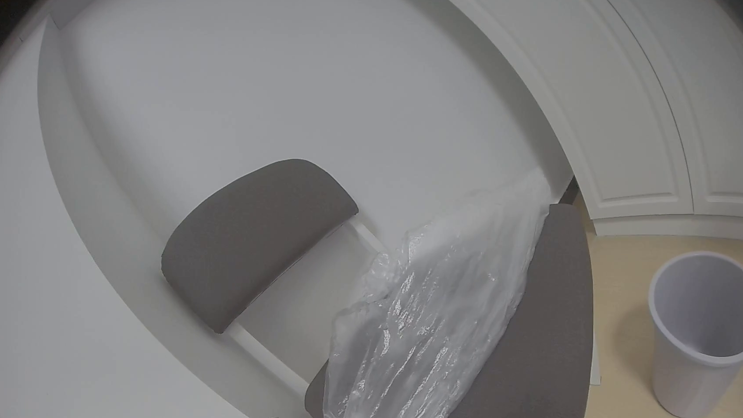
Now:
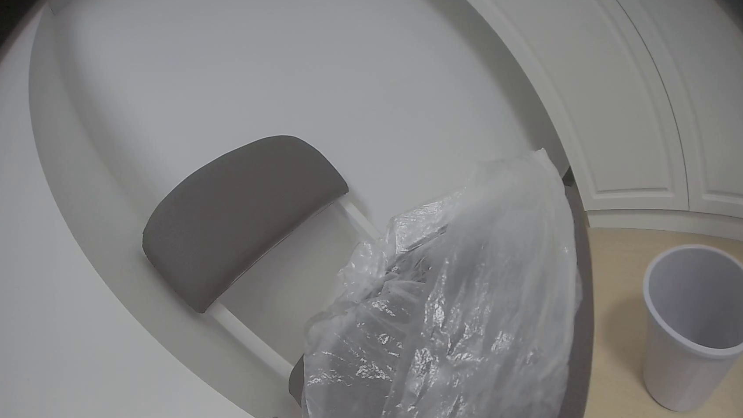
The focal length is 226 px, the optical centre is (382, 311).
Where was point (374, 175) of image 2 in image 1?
[383, 195]
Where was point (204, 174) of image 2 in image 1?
[220, 199]
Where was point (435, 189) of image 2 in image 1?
[442, 206]
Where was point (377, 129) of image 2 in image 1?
[385, 149]
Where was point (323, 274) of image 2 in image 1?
[336, 293]
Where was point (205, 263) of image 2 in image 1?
[224, 285]
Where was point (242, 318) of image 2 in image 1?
[258, 336]
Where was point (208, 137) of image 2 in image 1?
[222, 161]
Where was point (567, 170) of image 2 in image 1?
[571, 180]
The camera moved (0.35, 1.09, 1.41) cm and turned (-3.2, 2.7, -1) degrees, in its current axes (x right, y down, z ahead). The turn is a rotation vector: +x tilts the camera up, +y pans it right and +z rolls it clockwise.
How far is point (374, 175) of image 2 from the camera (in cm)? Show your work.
Match in image 1: (383, 195)
Lens distortion: too large to triangulate
Depth by eye ≈ 51.9 cm
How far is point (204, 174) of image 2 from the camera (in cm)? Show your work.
Match in image 1: (220, 199)
Lens distortion: too large to triangulate
Depth by eye ≈ 29.0 cm
